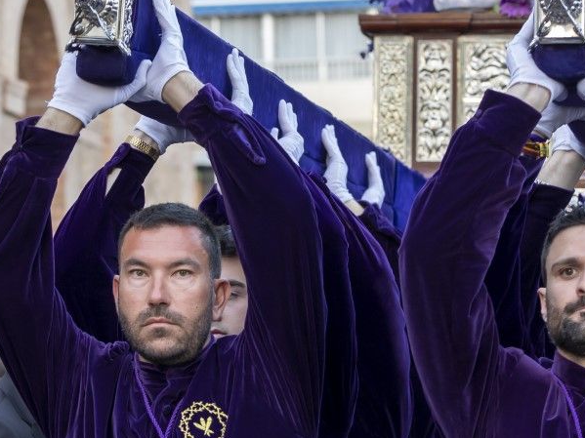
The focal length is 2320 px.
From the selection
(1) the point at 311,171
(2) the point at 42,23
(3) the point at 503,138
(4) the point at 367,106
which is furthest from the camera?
(4) the point at 367,106

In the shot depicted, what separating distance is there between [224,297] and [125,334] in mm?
587

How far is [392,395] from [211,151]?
3.97ft

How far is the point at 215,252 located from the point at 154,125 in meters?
0.60

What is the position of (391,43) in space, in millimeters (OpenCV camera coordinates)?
(380, -680, 9068)

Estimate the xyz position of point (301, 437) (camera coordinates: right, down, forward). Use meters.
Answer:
(0.02, 0.46, 4.87)

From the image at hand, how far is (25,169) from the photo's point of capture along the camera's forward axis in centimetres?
492

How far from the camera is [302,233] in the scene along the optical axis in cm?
480

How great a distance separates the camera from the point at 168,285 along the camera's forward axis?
4.87 m

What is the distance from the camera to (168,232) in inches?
192

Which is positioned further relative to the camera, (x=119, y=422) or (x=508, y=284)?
(x=508, y=284)

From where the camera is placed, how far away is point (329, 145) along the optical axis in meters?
7.00

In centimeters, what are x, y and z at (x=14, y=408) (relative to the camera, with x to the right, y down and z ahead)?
(-70, 48, 584)

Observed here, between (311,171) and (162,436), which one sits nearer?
(162,436)

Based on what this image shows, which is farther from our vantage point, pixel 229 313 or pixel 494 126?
pixel 229 313

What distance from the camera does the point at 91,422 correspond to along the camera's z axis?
194 inches

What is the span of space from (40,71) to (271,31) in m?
19.9

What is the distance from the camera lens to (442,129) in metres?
8.97

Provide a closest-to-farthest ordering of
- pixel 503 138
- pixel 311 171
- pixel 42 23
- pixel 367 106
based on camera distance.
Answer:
pixel 503 138 → pixel 311 171 → pixel 42 23 → pixel 367 106

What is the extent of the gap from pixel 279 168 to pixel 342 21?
4389 cm

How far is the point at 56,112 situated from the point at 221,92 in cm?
117

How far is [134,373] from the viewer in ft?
16.3

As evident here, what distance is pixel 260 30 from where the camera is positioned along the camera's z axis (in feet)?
161
